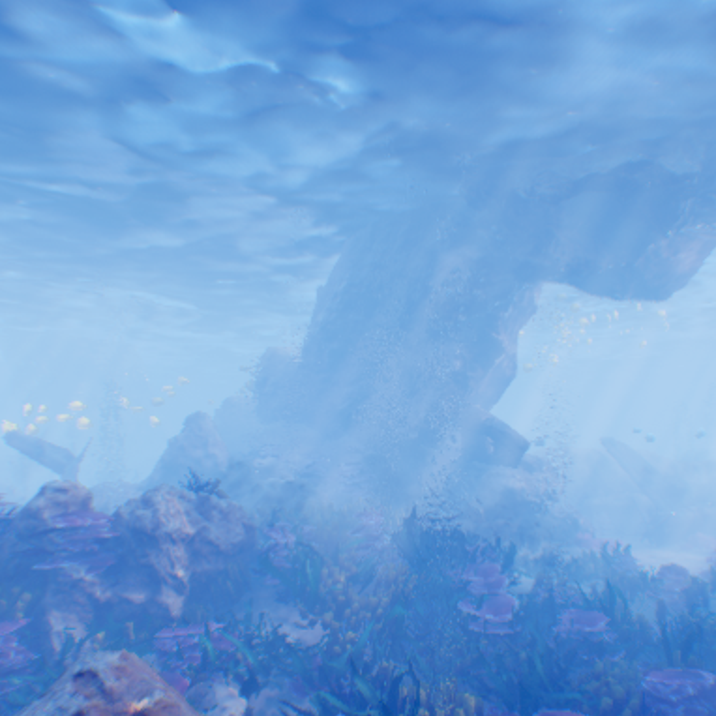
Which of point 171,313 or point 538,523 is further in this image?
point 171,313

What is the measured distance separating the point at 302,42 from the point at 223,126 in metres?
4.50

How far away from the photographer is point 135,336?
53.9m

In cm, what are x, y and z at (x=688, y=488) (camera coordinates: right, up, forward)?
(1743, -689, 2957)

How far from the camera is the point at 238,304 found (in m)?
40.3

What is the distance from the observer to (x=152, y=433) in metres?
57.3

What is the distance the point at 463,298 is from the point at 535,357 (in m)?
46.9

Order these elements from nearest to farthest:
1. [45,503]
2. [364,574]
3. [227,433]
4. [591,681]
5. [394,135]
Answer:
1. [591,681]
2. [45,503]
3. [364,574]
4. [394,135]
5. [227,433]

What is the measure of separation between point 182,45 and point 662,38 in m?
10.3

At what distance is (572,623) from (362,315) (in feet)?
53.4

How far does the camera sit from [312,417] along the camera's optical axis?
1073 inches

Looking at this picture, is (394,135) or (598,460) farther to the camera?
(598,460)

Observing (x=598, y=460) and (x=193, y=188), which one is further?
(x=598, y=460)

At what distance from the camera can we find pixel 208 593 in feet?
37.1

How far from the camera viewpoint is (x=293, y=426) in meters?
27.9

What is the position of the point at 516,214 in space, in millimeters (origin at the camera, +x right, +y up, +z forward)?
(5268, 4621, 19692)

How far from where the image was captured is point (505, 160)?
18.7 meters

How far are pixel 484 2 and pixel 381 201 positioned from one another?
10366 millimetres

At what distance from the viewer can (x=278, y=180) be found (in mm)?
20842

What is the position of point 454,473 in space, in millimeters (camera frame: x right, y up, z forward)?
(3690, -4400, 22012)

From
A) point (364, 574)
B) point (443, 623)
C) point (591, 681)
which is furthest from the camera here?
point (364, 574)

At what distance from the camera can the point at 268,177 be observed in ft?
67.5

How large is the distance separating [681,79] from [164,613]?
52.9 feet
